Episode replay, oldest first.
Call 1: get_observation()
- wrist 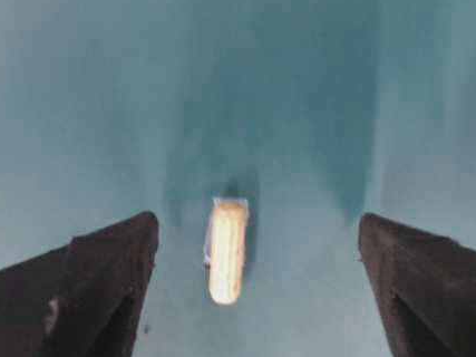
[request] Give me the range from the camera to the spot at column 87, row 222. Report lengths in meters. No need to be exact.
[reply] 0.16 m
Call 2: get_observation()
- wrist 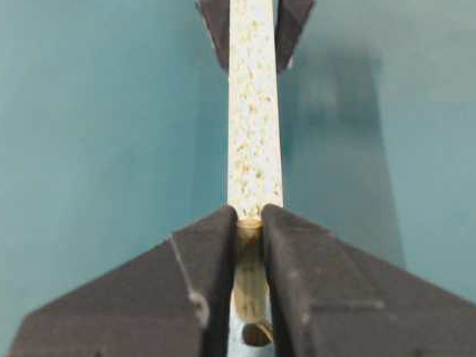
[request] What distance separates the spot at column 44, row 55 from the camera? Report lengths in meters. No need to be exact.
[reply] 0.36 m
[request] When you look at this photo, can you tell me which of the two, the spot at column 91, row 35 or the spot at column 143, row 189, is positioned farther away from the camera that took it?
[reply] the spot at column 91, row 35
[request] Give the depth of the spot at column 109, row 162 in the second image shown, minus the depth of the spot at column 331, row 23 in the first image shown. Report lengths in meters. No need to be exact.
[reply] 0.16 m
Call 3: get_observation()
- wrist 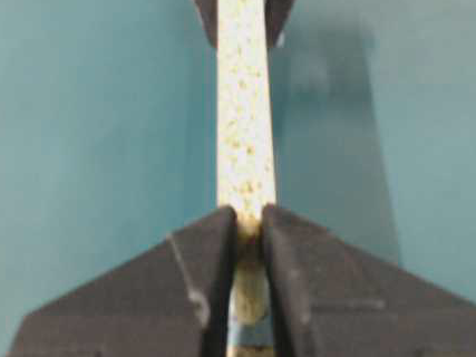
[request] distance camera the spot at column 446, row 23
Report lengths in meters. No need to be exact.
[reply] 0.34 m
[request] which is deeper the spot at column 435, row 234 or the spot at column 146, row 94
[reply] the spot at column 146, row 94
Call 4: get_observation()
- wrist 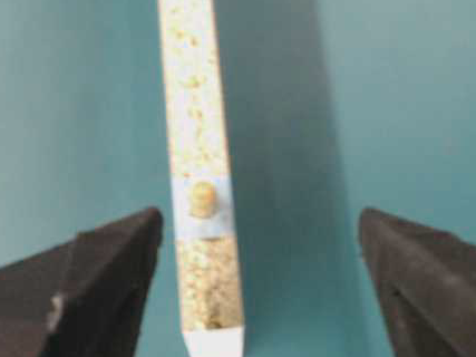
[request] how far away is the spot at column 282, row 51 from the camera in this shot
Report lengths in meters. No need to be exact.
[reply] 0.30 m
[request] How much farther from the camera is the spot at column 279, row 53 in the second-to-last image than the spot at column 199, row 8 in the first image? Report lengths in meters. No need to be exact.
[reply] 0.20 m
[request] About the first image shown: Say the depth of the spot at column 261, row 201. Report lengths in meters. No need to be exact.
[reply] 0.15 m
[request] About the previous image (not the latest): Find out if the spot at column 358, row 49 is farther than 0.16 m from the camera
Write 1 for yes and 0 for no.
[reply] 1
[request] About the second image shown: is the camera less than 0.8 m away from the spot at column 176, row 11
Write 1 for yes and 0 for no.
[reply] 1
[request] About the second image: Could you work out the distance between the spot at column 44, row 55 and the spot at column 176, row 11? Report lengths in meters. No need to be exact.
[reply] 0.07 m
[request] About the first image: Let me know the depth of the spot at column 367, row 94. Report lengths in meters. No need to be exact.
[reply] 0.15 m
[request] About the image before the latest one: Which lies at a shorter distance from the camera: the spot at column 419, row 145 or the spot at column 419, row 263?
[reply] the spot at column 419, row 263
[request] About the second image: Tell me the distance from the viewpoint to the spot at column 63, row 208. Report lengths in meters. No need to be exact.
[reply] 0.29 m
